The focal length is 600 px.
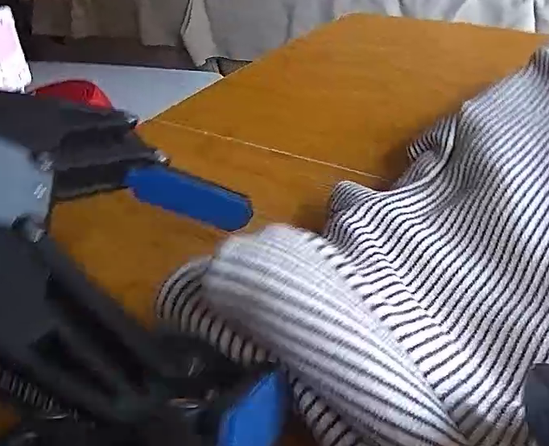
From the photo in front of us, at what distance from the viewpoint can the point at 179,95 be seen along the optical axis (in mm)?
833

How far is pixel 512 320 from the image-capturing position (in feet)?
0.62

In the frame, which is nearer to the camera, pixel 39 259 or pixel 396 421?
pixel 396 421

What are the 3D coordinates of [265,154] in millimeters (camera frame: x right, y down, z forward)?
(-6, -43, 382)

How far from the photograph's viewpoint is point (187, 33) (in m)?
1.50

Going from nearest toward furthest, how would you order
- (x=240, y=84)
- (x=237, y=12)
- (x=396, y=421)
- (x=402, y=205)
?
(x=396, y=421), (x=402, y=205), (x=240, y=84), (x=237, y=12)

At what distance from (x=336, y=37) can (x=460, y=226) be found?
14.25 inches

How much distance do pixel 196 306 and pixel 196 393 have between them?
2.9 cm

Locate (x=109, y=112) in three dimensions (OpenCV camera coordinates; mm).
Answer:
(-74, -48, 256)

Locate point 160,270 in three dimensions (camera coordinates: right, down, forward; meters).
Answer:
(-0.059, 0.024, 0.306)

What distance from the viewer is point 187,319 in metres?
0.19

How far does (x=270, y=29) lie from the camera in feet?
4.41

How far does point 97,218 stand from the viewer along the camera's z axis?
1.200 ft

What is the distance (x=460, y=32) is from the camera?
19.68 inches

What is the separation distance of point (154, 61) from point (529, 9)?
1150 mm

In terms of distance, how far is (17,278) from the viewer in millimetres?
159

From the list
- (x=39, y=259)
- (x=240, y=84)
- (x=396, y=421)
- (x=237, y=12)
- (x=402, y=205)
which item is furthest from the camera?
(x=237, y=12)

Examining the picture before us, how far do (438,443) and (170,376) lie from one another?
75mm

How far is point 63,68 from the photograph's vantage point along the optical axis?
1117 millimetres

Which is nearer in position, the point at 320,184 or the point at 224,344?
the point at 224,344

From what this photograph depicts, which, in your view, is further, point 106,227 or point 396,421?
point 106,227

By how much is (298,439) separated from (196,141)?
0.868 feet

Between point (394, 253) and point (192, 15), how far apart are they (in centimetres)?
139.6
